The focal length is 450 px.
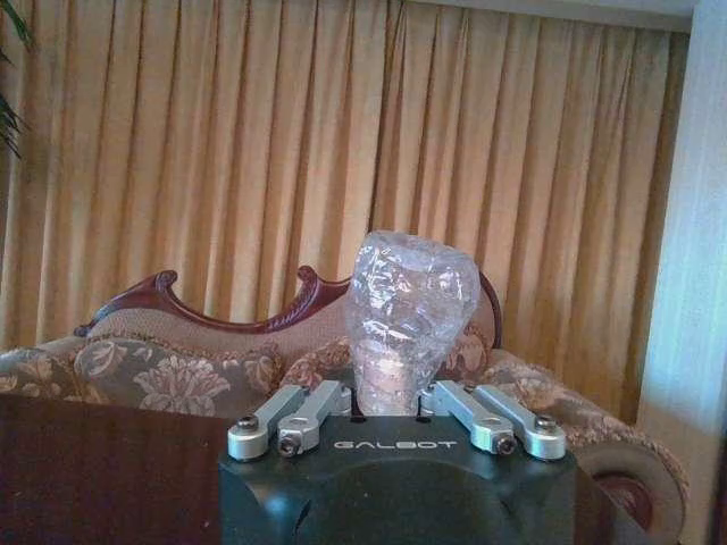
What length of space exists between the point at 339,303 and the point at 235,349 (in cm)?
43.8

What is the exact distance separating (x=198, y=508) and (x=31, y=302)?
2463 mm

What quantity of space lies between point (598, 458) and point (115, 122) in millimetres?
2510

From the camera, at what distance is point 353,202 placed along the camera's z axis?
7.550 feet

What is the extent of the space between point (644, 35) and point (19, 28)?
9.727 feet

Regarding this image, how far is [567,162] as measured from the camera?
2.359m

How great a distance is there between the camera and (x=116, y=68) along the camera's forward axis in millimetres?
2258

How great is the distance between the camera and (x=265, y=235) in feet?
7.638

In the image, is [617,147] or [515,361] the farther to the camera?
[617,147]

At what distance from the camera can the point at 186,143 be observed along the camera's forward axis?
2287 mm

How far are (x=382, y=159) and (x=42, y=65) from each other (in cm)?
179.5

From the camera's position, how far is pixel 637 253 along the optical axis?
236.2 centimetres

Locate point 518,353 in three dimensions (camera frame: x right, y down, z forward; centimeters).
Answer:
(85.6, 42.4, 238.7)

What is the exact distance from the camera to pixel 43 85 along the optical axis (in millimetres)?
2251

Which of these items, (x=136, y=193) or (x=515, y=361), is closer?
(x=515, y=361)

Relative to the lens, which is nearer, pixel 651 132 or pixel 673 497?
pixel 673 497

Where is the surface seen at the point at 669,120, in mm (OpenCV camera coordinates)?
(1636, -813, 2328)

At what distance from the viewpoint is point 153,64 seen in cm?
226.2

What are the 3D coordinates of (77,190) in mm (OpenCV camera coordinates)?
(-1465, -441, 2296)

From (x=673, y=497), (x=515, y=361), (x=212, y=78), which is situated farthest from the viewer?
(x=212, y=78)

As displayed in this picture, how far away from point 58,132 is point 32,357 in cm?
137.5

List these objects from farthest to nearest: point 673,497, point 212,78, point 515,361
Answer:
point 212,78
point 515,361
point 673,497

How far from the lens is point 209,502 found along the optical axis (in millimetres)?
438
